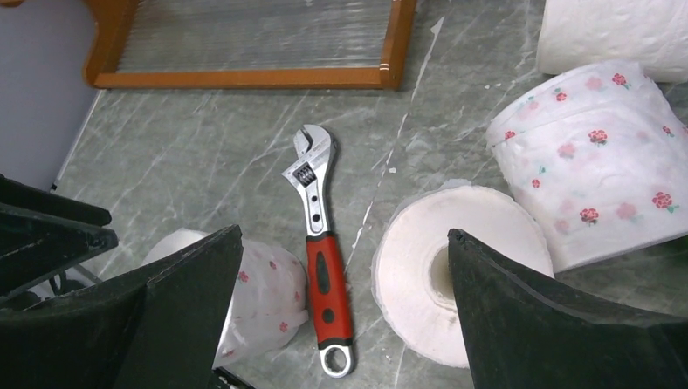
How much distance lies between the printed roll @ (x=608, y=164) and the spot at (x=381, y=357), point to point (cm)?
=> 24.1 centimetres
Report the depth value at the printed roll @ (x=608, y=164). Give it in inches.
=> 8.5 inches
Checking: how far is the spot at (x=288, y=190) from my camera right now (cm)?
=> 42.5 centimetres
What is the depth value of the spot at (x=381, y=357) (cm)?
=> 34.3 centimetres
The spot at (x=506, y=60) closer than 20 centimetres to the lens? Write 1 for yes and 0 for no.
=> 0
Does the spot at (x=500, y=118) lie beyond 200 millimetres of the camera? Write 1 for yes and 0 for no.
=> 1
